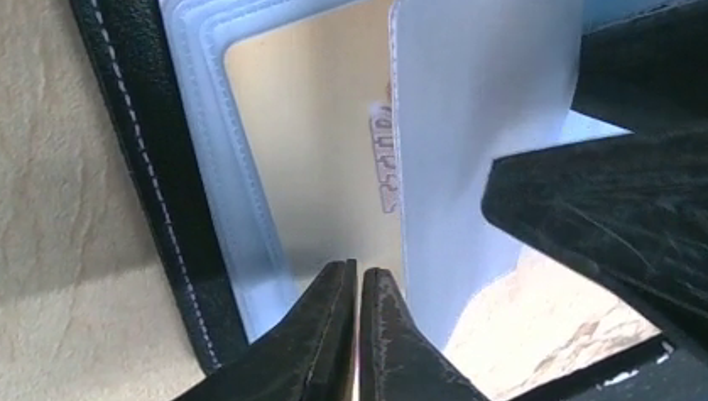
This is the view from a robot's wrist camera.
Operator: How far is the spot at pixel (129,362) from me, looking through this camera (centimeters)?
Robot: I'd say 16.3 centimeters.
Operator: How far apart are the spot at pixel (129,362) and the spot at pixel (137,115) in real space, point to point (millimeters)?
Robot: Somewhere around 67 millimeters.
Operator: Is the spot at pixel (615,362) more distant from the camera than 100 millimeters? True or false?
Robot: True.
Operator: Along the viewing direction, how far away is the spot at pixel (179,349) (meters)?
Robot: 0.167 meters or so.
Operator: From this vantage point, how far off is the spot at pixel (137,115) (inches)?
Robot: It's 4.7 inches away.
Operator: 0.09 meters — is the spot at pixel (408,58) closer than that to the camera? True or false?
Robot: False.
